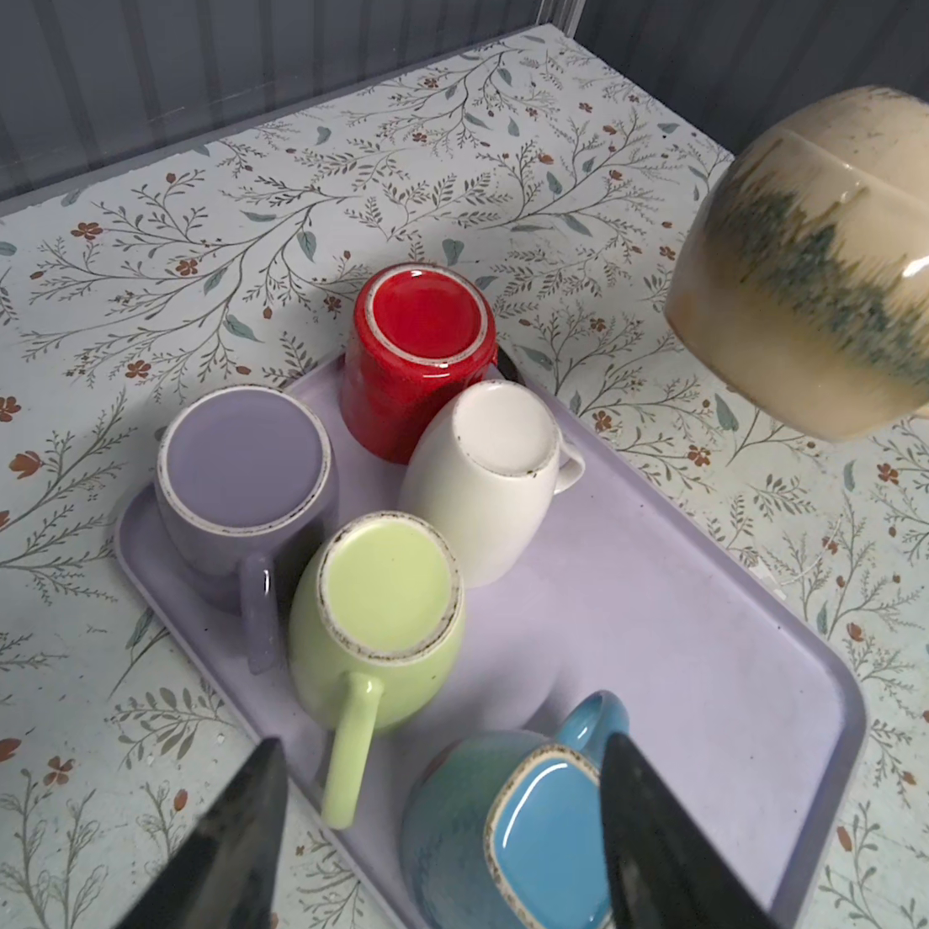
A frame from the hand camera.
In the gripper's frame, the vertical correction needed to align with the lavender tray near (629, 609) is 0.151m down.
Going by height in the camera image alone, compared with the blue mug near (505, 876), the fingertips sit higher.
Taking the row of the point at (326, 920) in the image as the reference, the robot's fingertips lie above it.
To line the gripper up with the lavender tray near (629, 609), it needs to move 0.117m right.
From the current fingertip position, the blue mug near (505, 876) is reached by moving 0.022m right, 0.109m down and 0.042m forward.
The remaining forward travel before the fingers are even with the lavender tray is 0.204m.
